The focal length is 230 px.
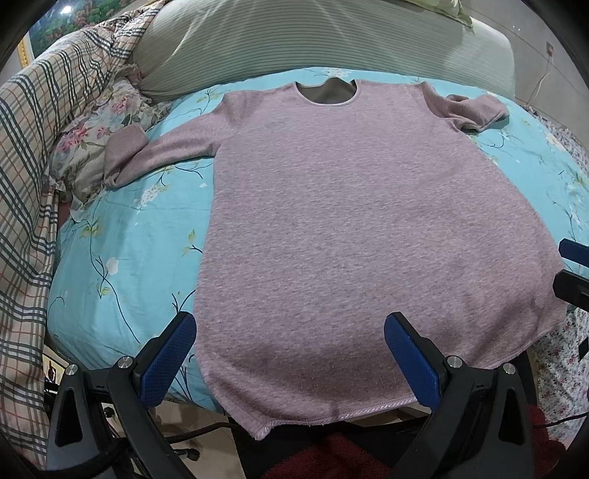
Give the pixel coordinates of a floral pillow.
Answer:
(92, 147)

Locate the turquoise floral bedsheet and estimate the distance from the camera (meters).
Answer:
(122, 251), 0.267 meters

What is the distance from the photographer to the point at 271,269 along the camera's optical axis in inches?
8.68

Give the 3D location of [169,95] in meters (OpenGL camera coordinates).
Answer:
(-0.373, 0.471, -0.516)

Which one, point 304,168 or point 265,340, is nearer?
point 265,340

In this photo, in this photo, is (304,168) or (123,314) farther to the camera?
(304,168)

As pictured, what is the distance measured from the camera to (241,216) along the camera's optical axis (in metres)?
0.265

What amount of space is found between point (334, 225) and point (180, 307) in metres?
0.184

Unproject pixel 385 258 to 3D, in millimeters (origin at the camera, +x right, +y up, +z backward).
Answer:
(95, -10, -211)

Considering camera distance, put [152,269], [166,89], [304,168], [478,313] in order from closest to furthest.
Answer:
[478,313] < [152,269] < [304,168] < [166,89]

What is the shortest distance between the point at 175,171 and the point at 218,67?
38.6cm

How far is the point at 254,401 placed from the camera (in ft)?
0.535

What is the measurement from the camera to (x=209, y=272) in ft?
0.752

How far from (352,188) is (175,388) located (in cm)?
30.1

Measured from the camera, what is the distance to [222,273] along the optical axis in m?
0.225

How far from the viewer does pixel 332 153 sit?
297 millimetres

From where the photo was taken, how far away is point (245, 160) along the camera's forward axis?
31.9cm

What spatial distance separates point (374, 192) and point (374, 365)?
0.622 ft

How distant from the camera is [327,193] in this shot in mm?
261
